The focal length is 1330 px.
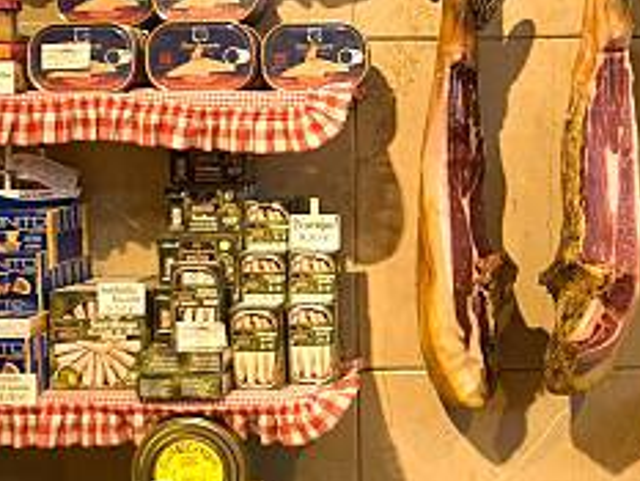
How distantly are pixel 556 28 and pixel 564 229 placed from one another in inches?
18.4

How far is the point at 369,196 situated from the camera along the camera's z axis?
2781 millimetres

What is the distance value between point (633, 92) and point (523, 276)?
448 mm

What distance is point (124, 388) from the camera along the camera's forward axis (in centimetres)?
257

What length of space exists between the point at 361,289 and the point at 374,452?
348 millimetres

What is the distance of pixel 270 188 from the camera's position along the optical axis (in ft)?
9.14

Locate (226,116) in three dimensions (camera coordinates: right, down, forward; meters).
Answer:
(-0.16, -0.22, 2.43)

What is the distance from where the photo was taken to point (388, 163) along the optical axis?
2.77 m

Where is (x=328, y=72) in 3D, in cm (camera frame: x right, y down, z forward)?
(2, -32, 253)

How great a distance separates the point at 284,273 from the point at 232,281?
98mm

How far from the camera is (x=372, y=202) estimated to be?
278 cm

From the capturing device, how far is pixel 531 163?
2726 millimetres

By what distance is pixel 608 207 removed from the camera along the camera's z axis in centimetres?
245

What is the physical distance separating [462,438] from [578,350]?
0.45 meters

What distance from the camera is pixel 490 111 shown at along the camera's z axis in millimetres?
2733

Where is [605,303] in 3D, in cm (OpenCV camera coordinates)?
(53, 12, 244)

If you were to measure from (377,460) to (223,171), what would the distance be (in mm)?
698

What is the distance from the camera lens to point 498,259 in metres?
2.57
